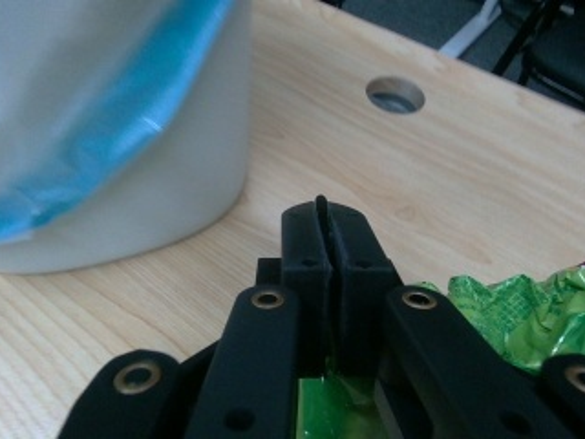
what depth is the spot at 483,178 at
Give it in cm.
29.2 cm

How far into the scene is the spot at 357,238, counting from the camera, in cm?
9.1 cm

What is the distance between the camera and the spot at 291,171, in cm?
28.1 cm

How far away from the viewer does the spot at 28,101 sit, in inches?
4.3 in

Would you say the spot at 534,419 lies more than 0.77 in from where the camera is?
yes

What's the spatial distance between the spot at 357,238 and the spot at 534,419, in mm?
49 mm

